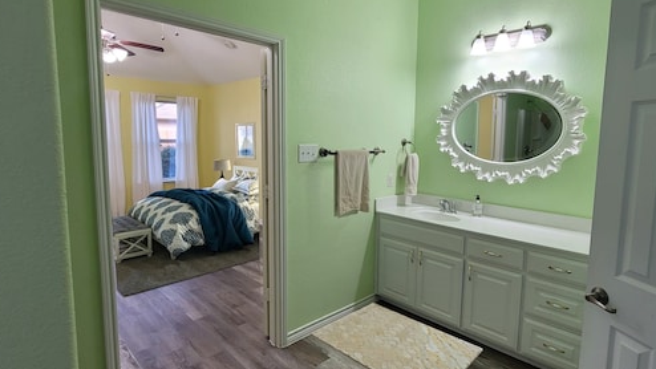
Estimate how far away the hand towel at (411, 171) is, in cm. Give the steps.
Endpoints: (412, 152), (409, 195)
Actual size: about 36.9 cm
Size in the image = sqrt((412 - 409)^2 + (195 - 152)^2) = 43 px
Focal length: about 360 px
Distance = focal length * actual size / size in the image = 360 * 36.9 / 43 = 308.9 cm
